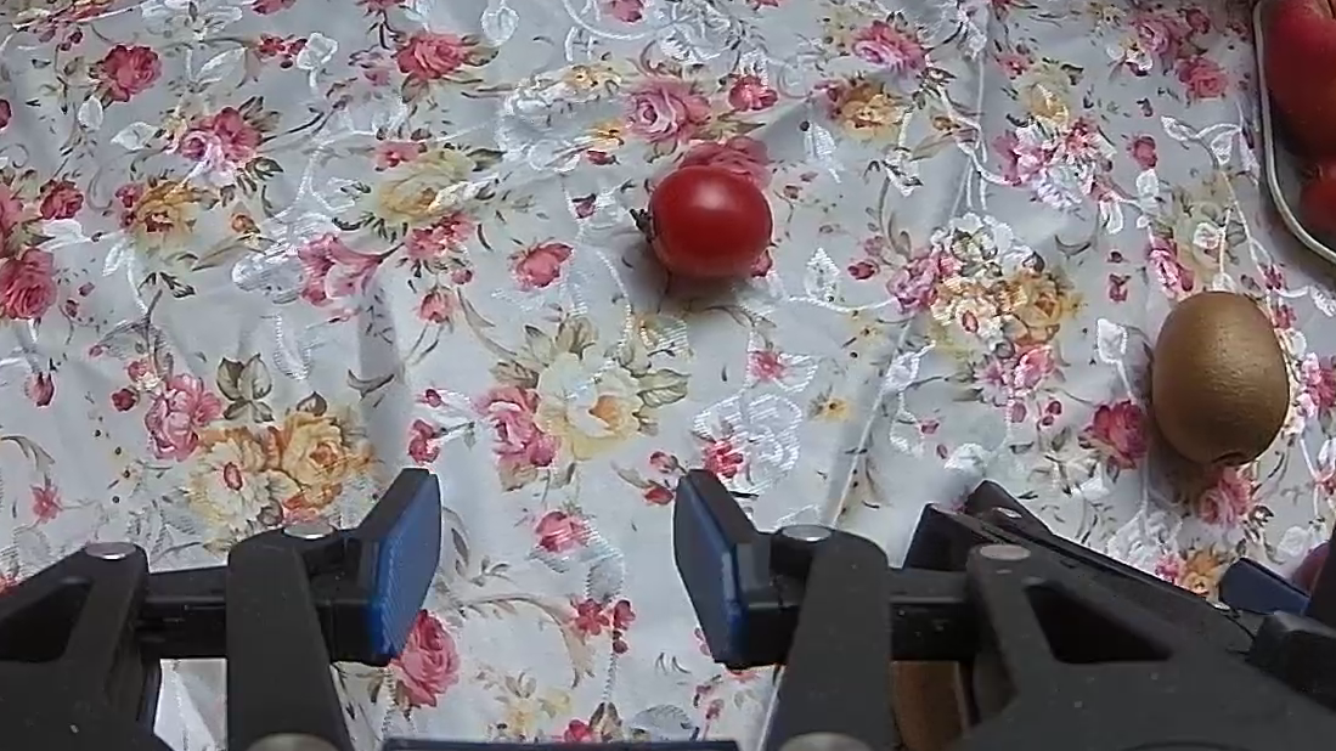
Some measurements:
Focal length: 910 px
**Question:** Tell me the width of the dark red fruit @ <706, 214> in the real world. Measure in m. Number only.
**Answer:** 0.036

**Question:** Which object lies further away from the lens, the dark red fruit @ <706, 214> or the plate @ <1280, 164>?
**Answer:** plate

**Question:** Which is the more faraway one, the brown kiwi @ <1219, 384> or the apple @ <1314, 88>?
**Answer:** apple

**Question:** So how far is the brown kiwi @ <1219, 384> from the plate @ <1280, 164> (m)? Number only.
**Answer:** 0.148

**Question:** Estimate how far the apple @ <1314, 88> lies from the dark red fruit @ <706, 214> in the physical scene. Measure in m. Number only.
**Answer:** 0.267

